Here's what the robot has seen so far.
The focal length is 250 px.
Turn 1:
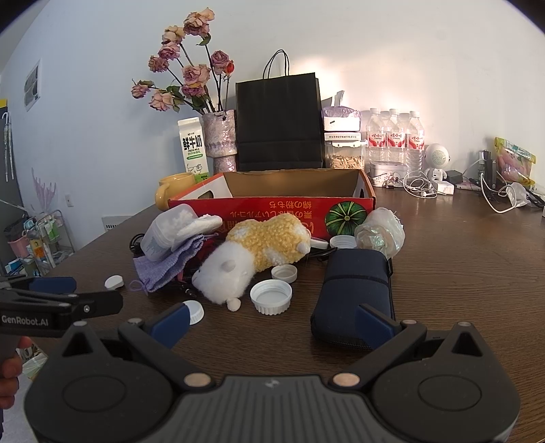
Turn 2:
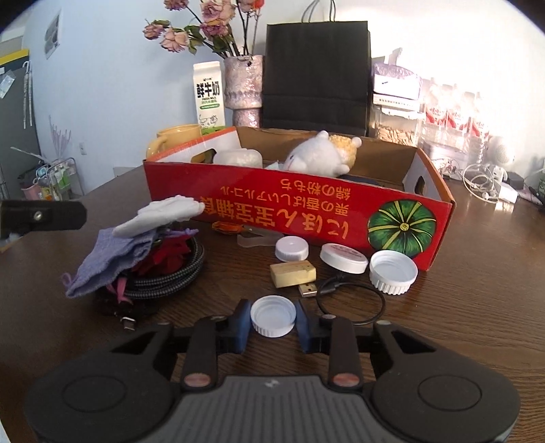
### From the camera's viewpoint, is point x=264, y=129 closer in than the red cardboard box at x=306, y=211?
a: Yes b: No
b

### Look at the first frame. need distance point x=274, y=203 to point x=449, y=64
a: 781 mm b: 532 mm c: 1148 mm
a

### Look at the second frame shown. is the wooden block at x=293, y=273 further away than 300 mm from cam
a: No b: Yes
a

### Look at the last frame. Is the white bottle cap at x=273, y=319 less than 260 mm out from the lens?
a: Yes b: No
a

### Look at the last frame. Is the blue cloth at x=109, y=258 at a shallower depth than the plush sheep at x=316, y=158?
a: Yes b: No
a

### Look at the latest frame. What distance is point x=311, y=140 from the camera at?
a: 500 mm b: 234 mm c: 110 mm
b

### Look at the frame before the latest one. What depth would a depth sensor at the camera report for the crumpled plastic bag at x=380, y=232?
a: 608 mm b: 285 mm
b

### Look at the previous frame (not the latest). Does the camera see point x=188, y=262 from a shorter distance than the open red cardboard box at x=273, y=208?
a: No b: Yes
b

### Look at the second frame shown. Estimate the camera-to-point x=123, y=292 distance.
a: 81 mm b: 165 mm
b

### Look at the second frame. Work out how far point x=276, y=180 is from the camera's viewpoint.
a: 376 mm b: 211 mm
b

